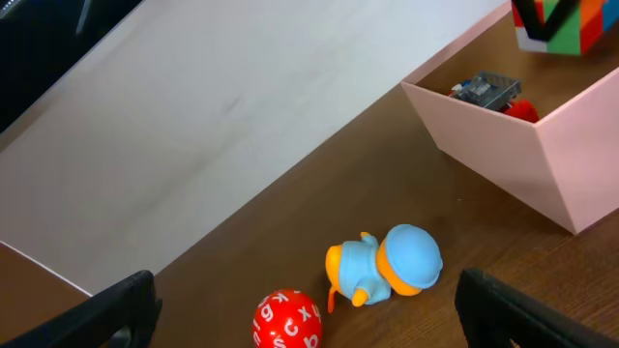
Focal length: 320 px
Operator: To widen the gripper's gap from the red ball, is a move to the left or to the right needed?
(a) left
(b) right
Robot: b
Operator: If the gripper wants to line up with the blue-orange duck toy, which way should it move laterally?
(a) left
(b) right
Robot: b
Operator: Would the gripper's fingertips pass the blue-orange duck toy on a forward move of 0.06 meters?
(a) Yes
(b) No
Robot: b
